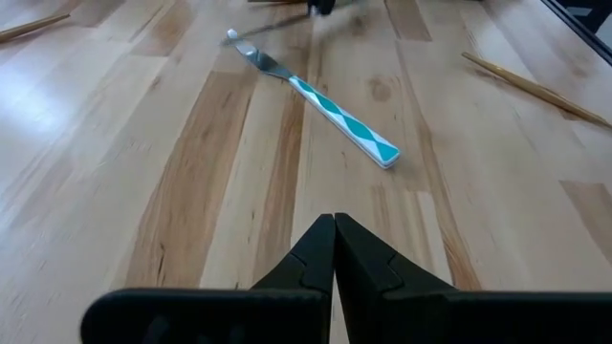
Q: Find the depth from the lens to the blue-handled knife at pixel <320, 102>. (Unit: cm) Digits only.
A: 24.6
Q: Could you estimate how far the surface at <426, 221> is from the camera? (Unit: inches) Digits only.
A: 7.4
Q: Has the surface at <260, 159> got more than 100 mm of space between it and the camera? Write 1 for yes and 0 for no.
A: 1
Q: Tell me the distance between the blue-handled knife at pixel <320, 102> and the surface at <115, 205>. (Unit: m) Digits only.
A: 0.159
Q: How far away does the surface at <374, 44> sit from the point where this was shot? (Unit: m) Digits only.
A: 0.325
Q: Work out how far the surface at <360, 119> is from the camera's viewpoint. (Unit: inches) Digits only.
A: 9.7
